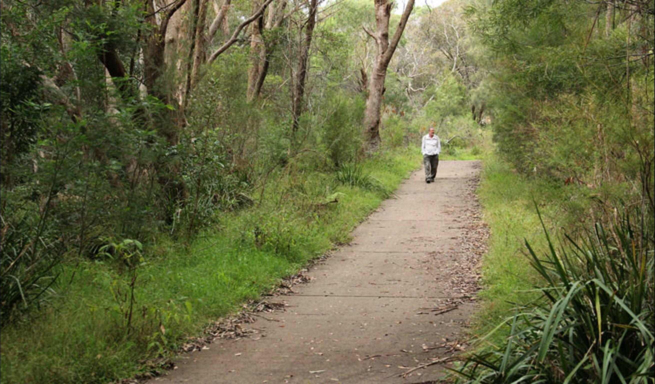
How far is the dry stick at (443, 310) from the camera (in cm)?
754.3
